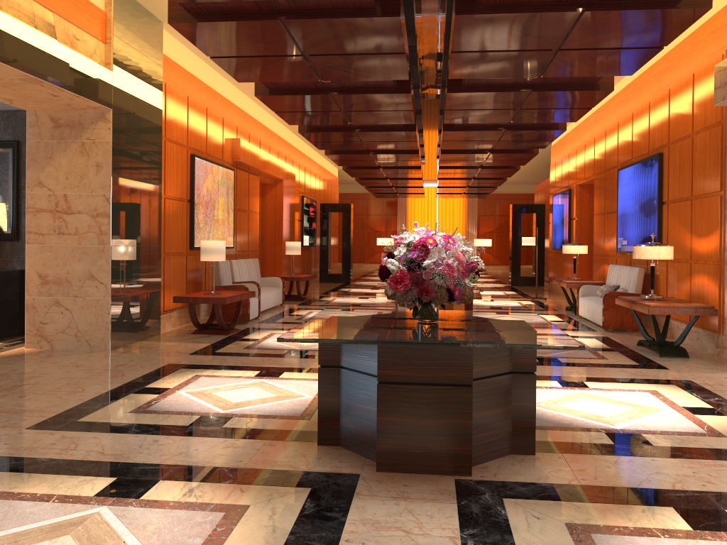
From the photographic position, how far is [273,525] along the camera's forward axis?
278cm

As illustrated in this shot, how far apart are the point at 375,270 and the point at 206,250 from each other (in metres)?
21.4

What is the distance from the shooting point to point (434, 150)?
767 inches

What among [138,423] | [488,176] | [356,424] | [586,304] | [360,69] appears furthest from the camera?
[488,176]

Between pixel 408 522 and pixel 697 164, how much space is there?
22.0 feet

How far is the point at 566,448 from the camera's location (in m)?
3.89

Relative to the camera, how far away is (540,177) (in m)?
27.0

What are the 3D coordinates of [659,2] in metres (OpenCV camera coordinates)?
(2.53, -2.09, 5.38)

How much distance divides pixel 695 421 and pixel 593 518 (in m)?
2.10

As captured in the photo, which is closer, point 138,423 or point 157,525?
point 157,525

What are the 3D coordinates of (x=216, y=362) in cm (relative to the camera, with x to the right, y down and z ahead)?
(-153, 119, 654)

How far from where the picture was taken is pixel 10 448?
149 inches

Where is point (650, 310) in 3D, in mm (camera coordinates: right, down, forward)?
(3147, 692, 6893)

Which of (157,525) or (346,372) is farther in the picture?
(346,372)

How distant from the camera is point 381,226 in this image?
31173mm

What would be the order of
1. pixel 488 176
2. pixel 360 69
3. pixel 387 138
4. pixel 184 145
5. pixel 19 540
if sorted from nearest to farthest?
pixel 19 540 < pixel 360 69 < pixel 184 145 < pixel 387 138 < pixel 488 176

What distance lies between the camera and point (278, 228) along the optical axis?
589 inches

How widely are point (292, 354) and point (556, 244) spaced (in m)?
10.9

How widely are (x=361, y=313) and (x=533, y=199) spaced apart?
2722 centimetres

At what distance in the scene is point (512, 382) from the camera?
3756 millimetres

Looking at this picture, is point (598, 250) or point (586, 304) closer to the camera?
point (586, 304)

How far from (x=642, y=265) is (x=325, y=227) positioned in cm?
1146

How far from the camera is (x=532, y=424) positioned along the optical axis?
3745mm
